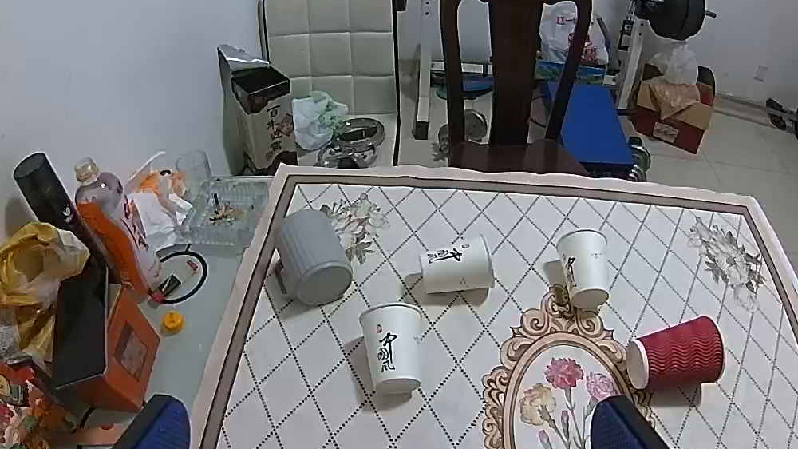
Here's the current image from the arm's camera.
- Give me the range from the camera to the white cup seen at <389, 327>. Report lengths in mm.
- 544 millimetres.
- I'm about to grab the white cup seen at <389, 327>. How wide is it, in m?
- 0.060 metres.
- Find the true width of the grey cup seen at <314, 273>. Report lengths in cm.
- 9.0 centimetres.
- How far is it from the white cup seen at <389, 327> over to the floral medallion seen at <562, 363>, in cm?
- 22.4 centimetres.
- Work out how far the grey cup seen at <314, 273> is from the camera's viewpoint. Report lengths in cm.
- 60.7 centimetres.
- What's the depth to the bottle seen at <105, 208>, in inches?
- 21.5 inches.
